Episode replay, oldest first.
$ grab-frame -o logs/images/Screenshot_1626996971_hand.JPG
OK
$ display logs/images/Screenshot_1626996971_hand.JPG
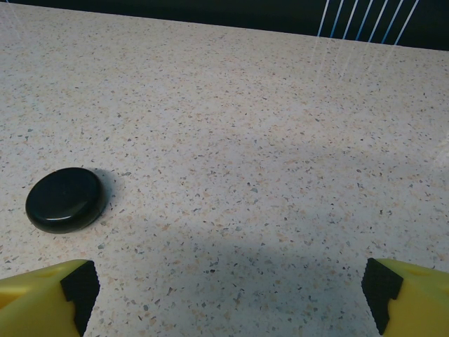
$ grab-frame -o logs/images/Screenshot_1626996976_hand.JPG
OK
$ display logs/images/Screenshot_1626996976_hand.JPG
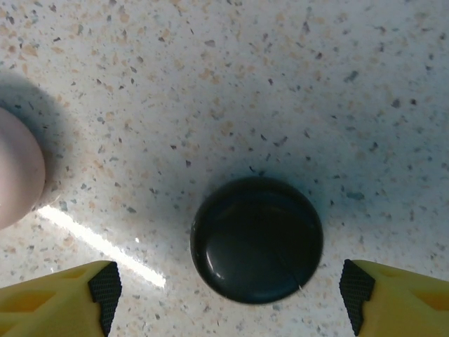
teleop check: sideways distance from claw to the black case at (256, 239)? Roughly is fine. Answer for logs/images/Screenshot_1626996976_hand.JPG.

0.01 meters right.

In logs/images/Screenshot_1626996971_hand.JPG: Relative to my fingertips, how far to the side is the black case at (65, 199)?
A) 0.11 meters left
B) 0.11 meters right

A)

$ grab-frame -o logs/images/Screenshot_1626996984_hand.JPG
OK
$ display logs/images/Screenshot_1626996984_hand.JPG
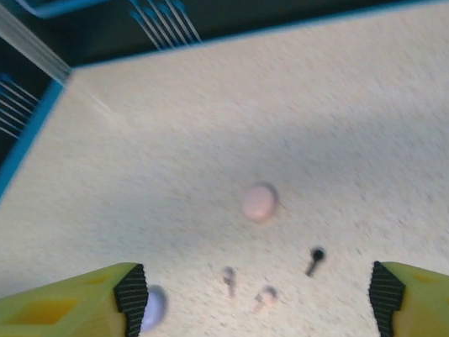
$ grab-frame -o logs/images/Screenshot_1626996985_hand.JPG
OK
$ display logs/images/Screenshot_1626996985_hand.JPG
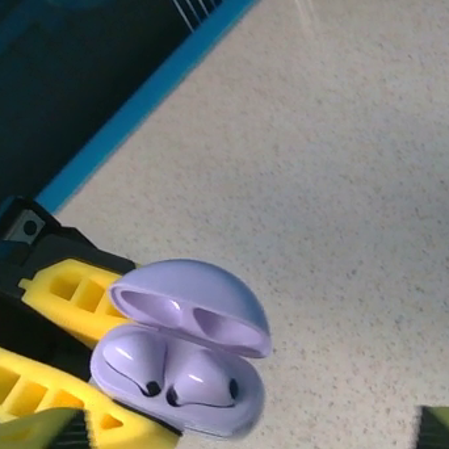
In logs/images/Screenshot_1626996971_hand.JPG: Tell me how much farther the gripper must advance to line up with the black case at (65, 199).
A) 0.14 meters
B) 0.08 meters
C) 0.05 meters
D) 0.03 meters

B)

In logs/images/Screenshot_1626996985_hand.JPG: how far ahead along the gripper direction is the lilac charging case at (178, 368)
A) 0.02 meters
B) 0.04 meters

B)

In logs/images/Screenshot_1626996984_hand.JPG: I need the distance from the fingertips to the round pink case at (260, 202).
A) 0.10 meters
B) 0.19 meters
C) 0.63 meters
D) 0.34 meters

D)

